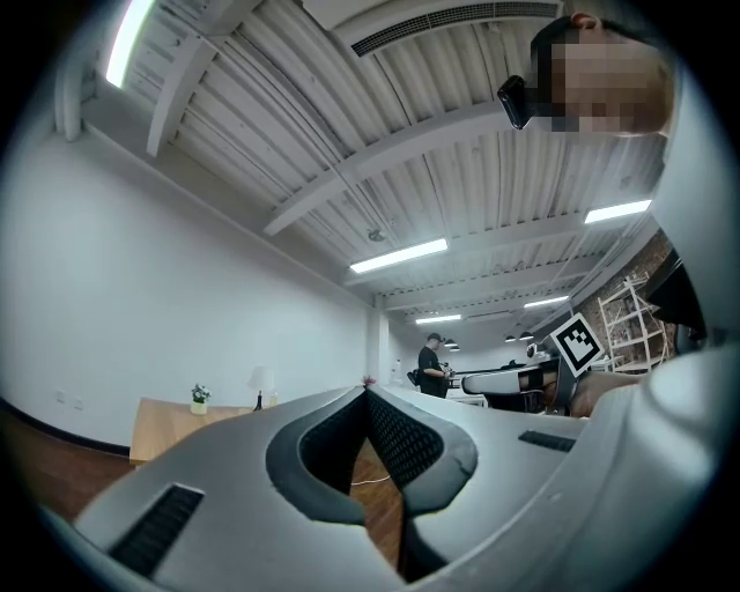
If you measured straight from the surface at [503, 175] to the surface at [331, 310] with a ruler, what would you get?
9.1 feet
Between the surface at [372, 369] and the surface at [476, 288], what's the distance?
8.4 feet
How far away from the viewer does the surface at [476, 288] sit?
10.0 feet
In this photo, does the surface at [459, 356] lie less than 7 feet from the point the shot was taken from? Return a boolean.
False
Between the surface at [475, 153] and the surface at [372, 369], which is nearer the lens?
The surface at [475, 153]
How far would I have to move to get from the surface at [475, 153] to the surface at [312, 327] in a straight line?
8.8 feet
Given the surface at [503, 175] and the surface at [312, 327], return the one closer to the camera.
The surface at [503, 175]
